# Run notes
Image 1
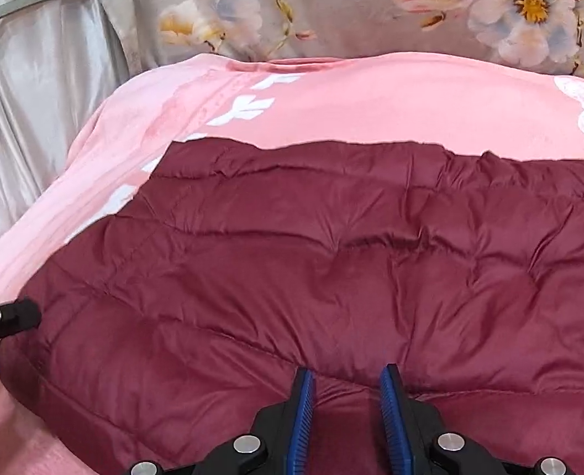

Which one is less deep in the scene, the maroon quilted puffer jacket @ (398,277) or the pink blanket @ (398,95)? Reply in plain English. The maroon quilted puffer jacket is nearer the lens.
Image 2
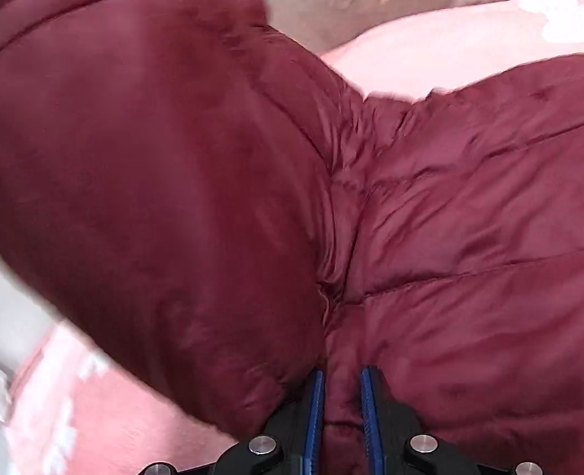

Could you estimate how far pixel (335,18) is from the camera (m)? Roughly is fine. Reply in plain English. 0.61 metres from the camera.
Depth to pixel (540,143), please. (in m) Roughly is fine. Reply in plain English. I'd estimate 0.14 metres.
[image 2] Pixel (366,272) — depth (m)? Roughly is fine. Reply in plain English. I'd say 0.14 metres.
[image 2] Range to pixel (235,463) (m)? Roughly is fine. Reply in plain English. Approximately 0.06 metres.
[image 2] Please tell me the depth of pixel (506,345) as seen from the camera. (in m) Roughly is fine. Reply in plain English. Pixel (506,345) sits about 0.09 metres away.
